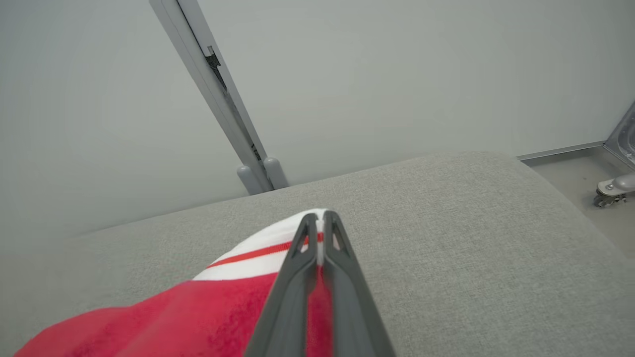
- distance from camera to the spot at pixel column 344, row 207: 0.293 m
- the spot at pixel column 456, row 318 distance from lens: 0.188 m
- distant one of the spot at pixel column 546, row 214, the spot at pixel column 570, row 274: the spot at pixel column 546, row 214
- measured depth of the spot at pixel column 65, row 250: 0.351 m
- the spot at pixel column 403, row 319 z-depth: 0.195 m
- true distance the spot at pixel column 456, row 318 to the spot at pixel column 344, row 207: 0.154 m
